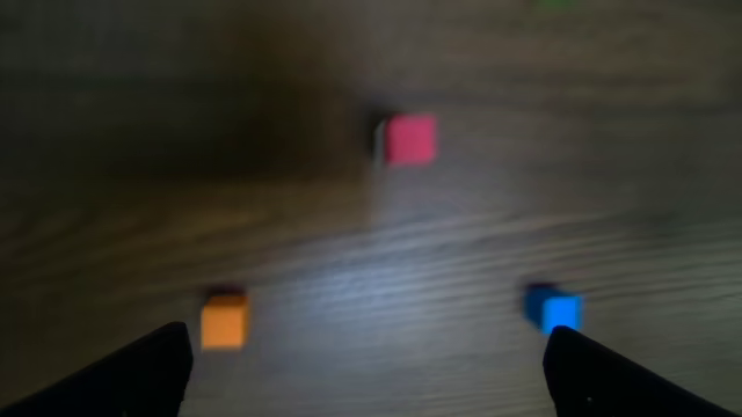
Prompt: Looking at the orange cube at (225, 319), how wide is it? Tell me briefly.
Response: Roughly 1.2 in.

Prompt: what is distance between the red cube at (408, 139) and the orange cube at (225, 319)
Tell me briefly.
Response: It's about 6.5 in.

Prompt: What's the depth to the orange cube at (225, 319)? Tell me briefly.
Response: Roughly 9.8 in from the viewpoint.

